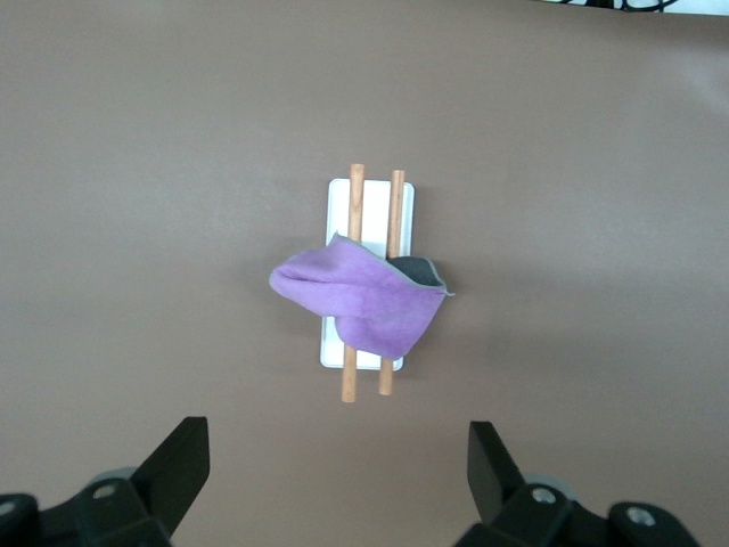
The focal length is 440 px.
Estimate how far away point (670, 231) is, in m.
0.57
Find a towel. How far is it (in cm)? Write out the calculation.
Location: (383, 302)
Endpoints: (317, 249), (425, 330)
Apparent size = sqrt((425 - 317)^2 + (330 - 249)^2) = 135 px
Real size ≈ 14.4 cm
Depth = focal length * real size / apparent size = 440 * 14.4 / 135 = 46.9 cm
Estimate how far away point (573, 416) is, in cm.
58.6
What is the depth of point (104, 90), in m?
0.55
